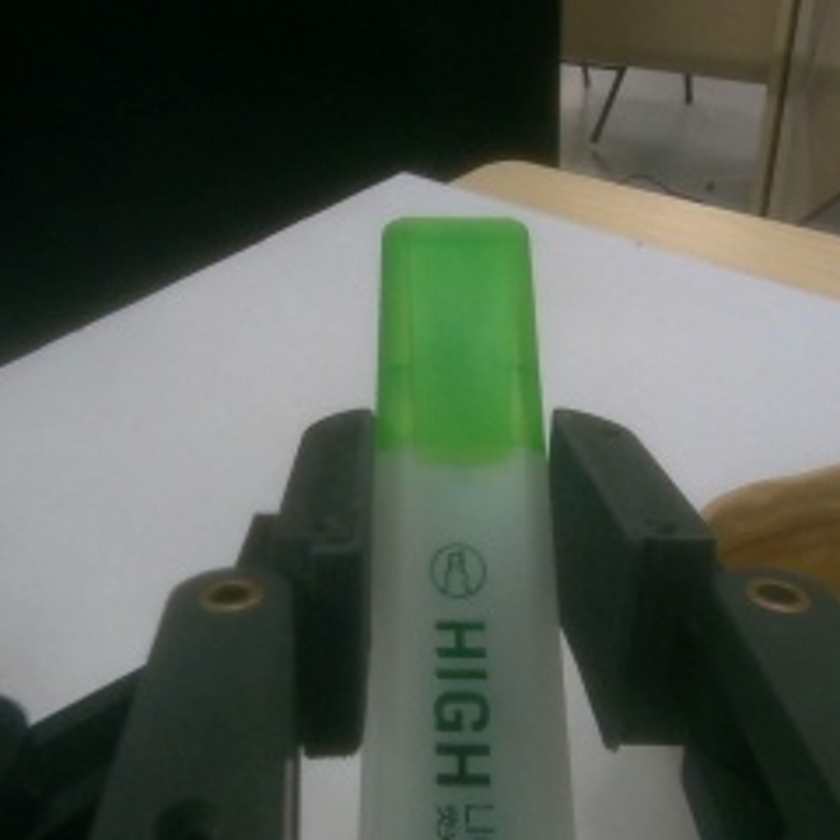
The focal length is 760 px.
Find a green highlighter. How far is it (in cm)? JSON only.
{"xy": [463, 778], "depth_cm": 7.2}
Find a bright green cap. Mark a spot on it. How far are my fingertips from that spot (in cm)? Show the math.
Where the fingertips would meet: at (453, 478), depth ~ 11.2 cm
Bright green cap: at (460, 358), depth ~ 9.0 cm
Ahead = object depth - fingertip depth = 9.0 - 11.2 = -2.2 cm
Right of the fingertips ~ -0.1 cm
Down from the fingertips ~ -1.6 cm
Total distance = sqrt(ahead**2 + right**2 + down**2) = sqrt((-2.2)**2 + (-0.1)**2 + (-1.6)**2) = 2.7 cm
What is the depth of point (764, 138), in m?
1.559
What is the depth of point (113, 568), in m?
0.280
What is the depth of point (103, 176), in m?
0.803
